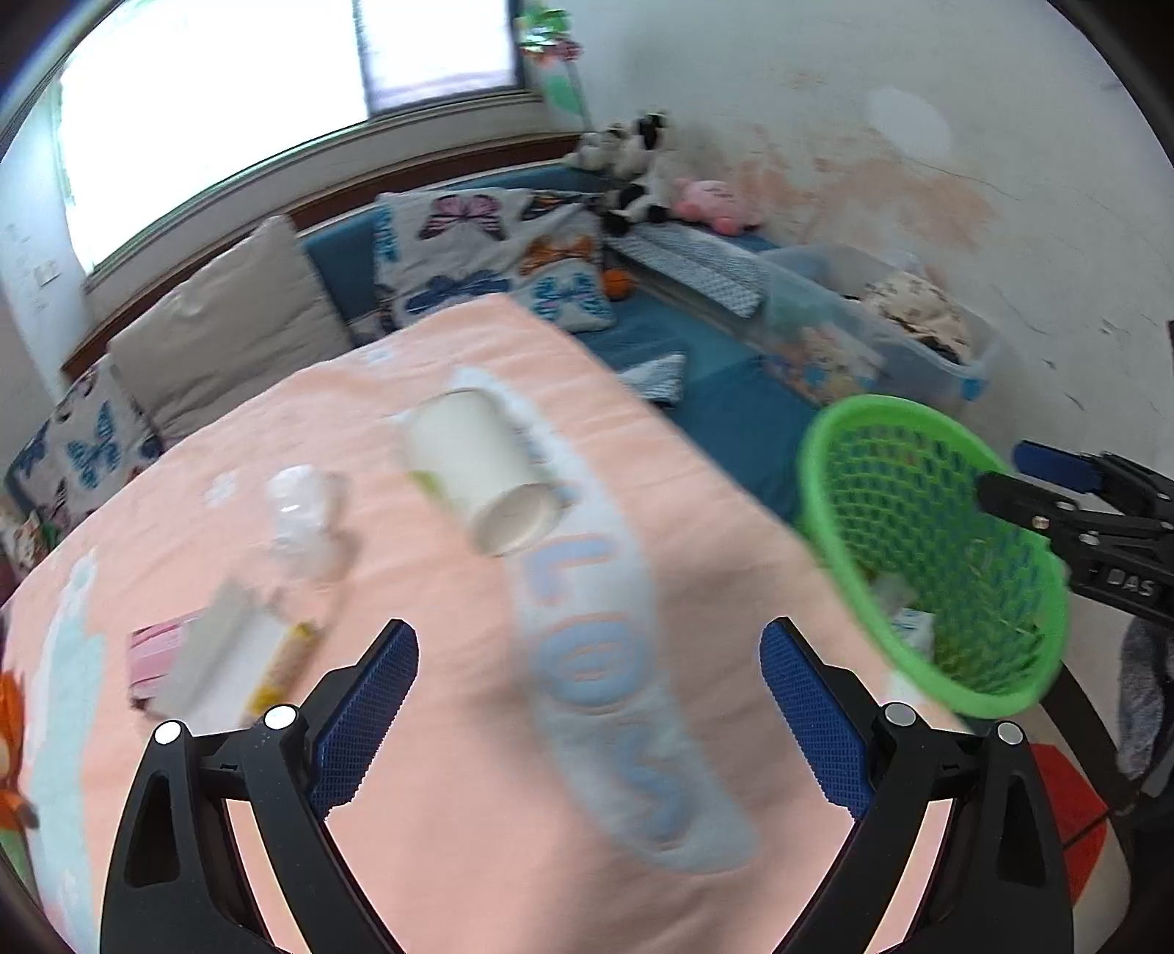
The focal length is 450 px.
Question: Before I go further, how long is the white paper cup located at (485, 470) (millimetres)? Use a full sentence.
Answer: In real life, the white paper cup located at (485, 470) is about 103 mm long.

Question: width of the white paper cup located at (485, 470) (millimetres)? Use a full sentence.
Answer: The real width of the white paper cup located at (485, 470) is roughly 57 mm.

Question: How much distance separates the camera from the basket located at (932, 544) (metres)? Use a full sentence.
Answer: From the viewpoint of this photo, the basket located at (932, 544) is 0.355 m away.

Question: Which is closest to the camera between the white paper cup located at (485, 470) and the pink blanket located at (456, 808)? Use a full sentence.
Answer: Between the white paper cup located at (485, 470) and the pink blanket located at (456, 808), the lens is nearest to the pink blanket.

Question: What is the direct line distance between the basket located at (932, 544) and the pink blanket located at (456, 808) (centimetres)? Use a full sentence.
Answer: The Euclidean distance from the basket located at (932, 544) to the pink blanket located at (456, 808) measures 46.1 cm.

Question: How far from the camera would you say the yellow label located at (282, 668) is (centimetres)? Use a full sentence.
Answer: Looking through the camera, the yellow label located at (282, 668) is about 18.8 cm away.

